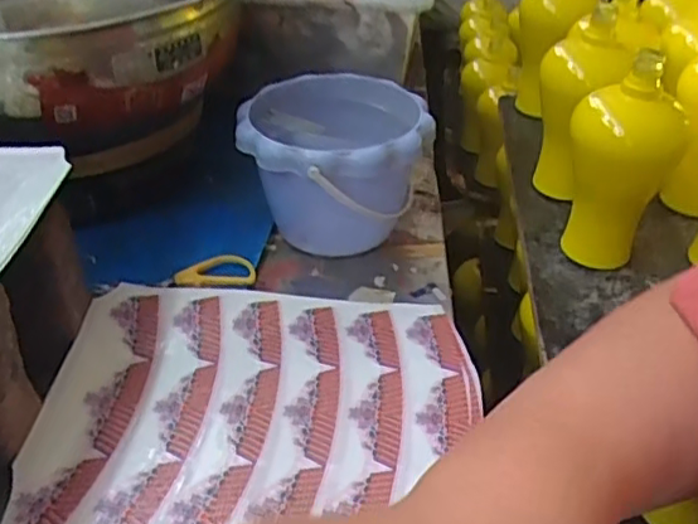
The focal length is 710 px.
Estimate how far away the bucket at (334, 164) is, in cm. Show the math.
Edge pixels: (235, 138), (434, 138)
Real size ≈ 17.1 cm
Size in pixels = 434 − 235 = 199 px
Distance from the camera = focal length × real size ÷ size in pixels = 710 × 17.1 ÷ 199 = 61.0 cm
